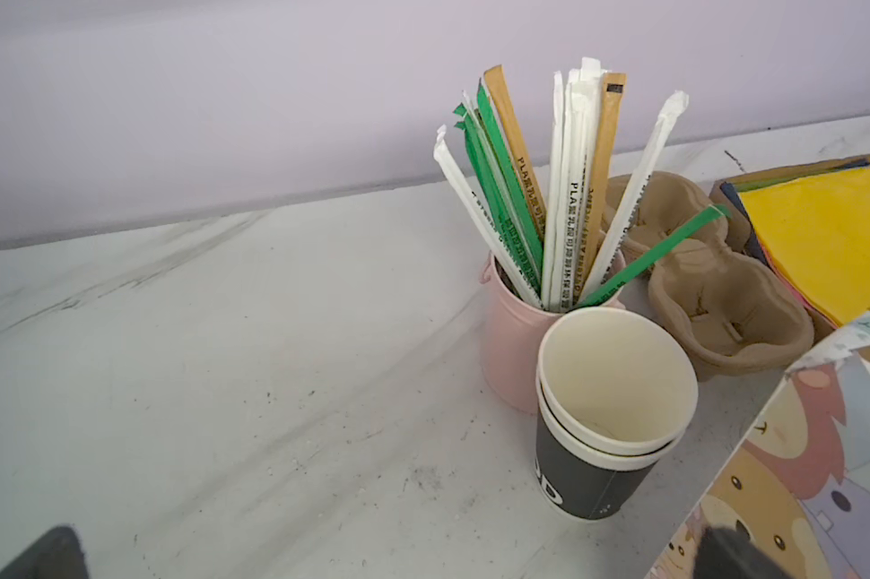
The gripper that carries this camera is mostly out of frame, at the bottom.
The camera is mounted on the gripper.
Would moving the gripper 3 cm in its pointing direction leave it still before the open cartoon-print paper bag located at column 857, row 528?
yes
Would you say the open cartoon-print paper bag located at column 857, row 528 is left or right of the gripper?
right
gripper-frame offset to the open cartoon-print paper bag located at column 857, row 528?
13.3 cm right, then 6.5 cm down, then 5.6 cm forward
